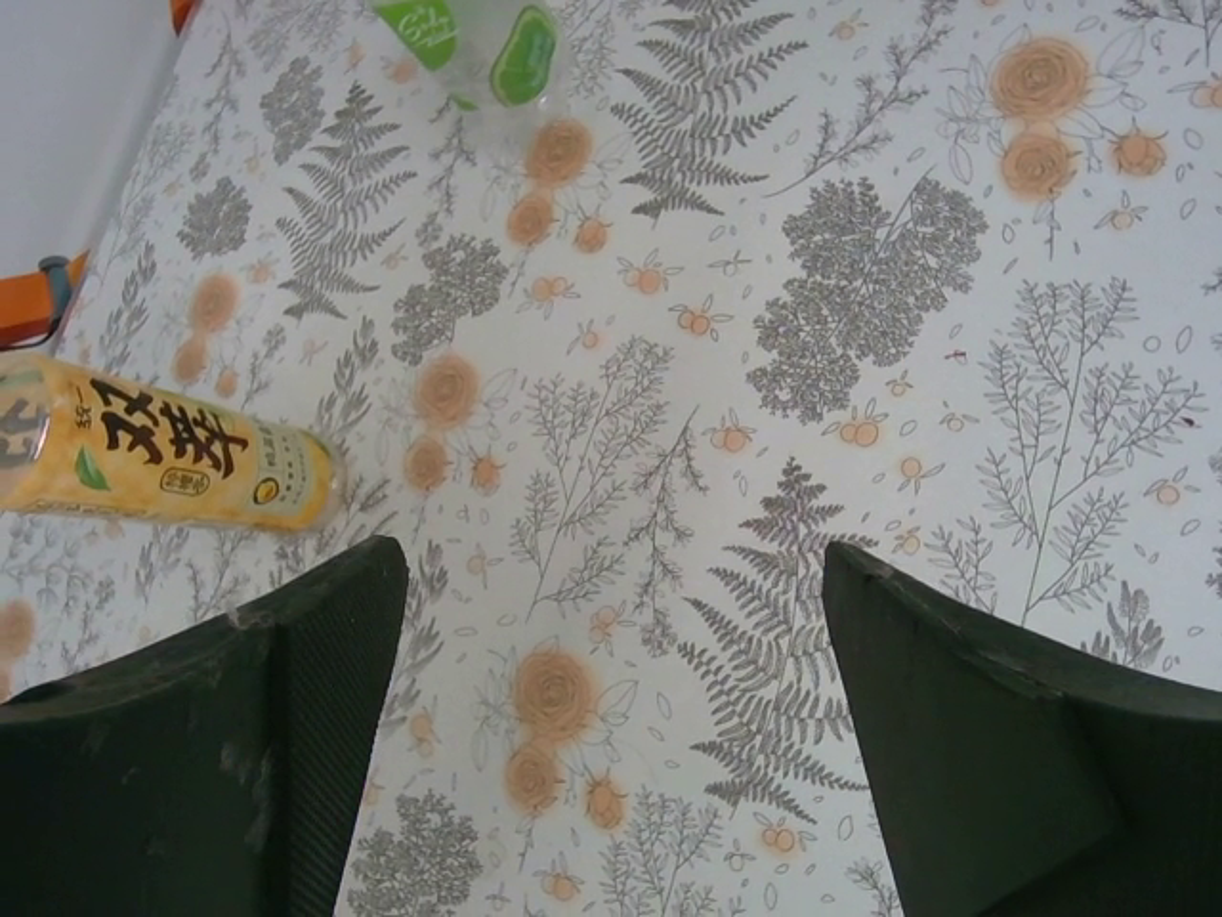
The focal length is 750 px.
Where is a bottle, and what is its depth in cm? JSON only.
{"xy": [96, 444], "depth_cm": 28.8}
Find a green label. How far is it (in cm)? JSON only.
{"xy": [524, 65], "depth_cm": 37.0}
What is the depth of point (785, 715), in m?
0.333
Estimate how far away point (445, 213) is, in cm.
43.6
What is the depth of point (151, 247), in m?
0.518
